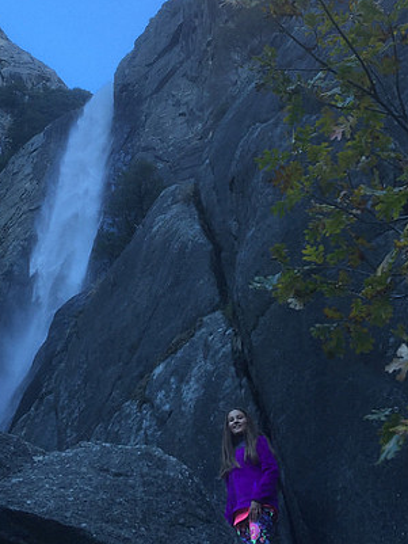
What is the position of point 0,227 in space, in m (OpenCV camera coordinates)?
(-6.97, -1.54, 30.19)

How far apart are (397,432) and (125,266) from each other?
44.9 feet

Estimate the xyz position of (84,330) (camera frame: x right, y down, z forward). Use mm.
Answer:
(-2299, 1117, 17112)

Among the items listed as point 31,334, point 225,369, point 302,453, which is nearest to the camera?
point 302,453

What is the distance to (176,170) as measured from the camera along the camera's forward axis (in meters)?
24.7

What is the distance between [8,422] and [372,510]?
12.6 meters

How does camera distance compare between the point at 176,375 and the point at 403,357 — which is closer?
the point at 403,357

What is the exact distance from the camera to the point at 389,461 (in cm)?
908

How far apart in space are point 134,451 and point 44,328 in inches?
700

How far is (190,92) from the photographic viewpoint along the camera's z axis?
3065cm

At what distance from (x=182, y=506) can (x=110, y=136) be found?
27711 mm

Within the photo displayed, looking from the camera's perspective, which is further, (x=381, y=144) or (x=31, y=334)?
(x=31, y=334)

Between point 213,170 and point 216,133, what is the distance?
64.1 inches

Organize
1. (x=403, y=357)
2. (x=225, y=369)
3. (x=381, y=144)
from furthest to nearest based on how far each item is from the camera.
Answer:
(x=225, y=369) → (x=381, y=144) → (x=403, y=357)

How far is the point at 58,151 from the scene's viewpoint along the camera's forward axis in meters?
34.4

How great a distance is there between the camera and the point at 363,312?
424 centimetres

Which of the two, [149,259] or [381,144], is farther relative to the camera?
[149,259]

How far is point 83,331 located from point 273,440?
7119mm

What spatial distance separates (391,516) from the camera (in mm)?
8833

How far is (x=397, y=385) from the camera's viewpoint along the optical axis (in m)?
9.61

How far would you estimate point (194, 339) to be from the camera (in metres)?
13.2

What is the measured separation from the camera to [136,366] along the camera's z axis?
46.3ft

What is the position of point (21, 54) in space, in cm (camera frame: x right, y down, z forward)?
(-1024, -1213, 4890)
